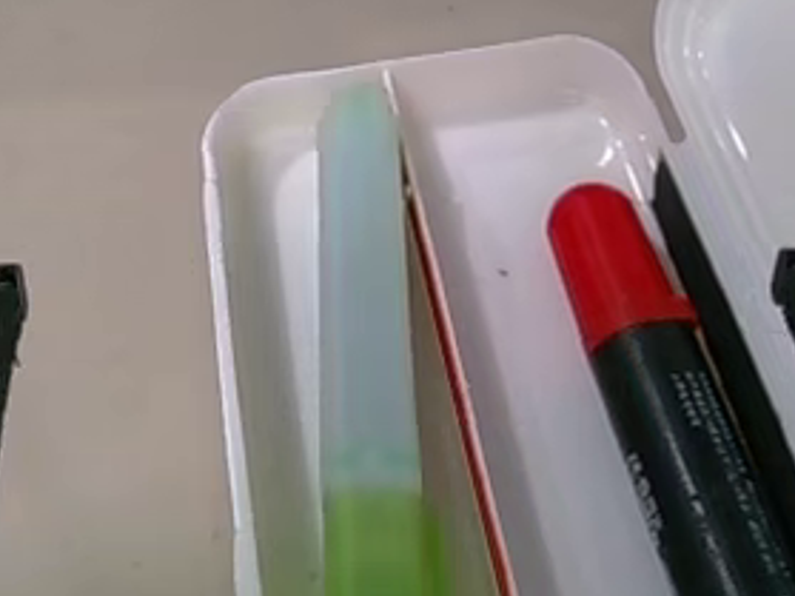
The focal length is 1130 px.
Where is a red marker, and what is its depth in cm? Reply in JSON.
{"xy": [693, 412], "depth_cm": 17.6}
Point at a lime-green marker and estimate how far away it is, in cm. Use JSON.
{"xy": [377, 520], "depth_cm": 16.5}
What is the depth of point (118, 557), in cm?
19.2
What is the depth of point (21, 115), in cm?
24.6
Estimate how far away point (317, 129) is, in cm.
21.7
